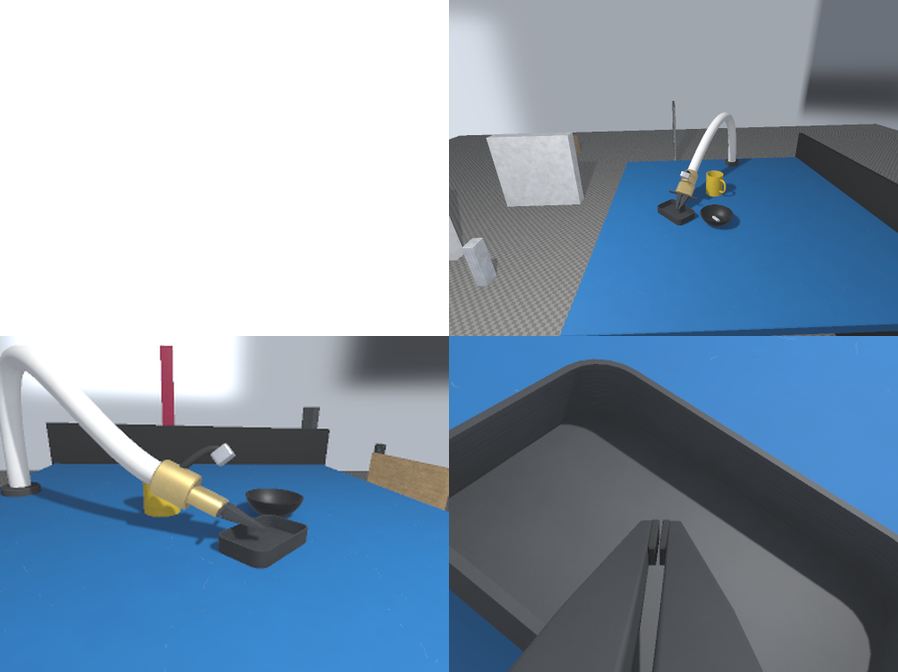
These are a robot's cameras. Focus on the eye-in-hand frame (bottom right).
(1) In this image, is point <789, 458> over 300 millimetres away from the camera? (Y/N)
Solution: N.
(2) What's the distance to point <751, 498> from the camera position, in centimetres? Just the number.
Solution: 18.0
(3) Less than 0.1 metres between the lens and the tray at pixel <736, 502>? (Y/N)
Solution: N.
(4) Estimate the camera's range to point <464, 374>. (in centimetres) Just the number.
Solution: 19.9
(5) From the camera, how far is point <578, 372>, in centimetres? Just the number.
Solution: 17.4
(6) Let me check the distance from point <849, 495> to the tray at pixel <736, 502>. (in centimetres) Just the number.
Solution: 6.0
